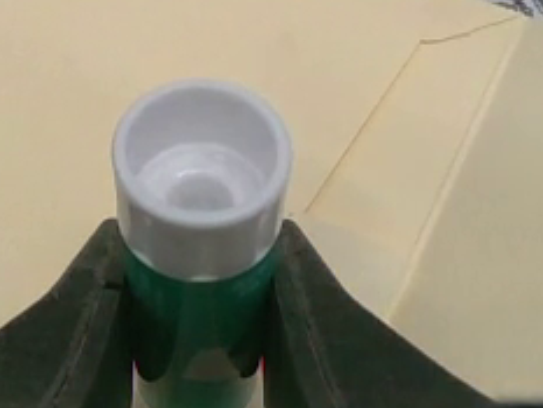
(1) Looking at the picture, what's the actual width of the small white cap near column 201, row 148 (cm)?
Solution: 1.8
(2) Seen from the camera, which is farther off, the small white cap near column 201, row 148 or the envelope near column 450, row 120?
Solution: envelope
